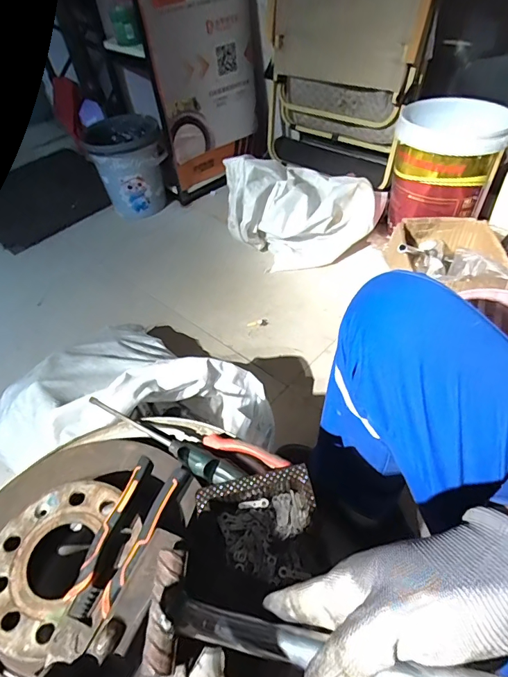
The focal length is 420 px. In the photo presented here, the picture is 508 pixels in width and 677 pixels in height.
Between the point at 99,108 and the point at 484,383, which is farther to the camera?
the point at 99,108

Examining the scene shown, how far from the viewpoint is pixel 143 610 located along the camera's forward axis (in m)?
0.32

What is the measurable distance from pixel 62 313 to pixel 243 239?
0.55 m

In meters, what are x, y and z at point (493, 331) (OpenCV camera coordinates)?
(0.220, -0.006, 0.382)

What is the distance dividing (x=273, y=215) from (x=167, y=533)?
3.113 feet

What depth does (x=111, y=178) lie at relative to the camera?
4.335ft

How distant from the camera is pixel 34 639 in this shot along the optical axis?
0.34 m

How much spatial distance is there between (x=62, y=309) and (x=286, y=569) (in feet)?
3.32

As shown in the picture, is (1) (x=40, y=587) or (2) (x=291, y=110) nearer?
(1) (x=40, y=587)

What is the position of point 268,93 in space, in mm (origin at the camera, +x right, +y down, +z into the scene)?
(49, -846, 1438)

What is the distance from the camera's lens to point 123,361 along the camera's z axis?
816 mm

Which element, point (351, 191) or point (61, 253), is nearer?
point (351, 191)

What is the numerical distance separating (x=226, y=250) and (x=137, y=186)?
35.7 cm

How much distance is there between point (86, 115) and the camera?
59.65 inches

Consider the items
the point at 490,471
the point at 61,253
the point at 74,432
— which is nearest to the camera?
the point at 490,471

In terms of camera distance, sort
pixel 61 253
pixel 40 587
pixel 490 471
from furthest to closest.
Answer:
pixel 61 253, pixel 40 587, pixel 490 471

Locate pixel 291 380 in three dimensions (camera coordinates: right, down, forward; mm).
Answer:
(87, 98, 976)

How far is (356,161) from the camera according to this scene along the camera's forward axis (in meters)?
1.59

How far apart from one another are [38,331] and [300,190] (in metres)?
0.79

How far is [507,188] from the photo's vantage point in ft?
4.10

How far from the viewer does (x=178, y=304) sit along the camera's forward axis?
46.44 inches

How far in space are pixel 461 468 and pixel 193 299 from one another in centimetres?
94.3

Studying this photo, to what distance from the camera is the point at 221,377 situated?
74.6 centimetres
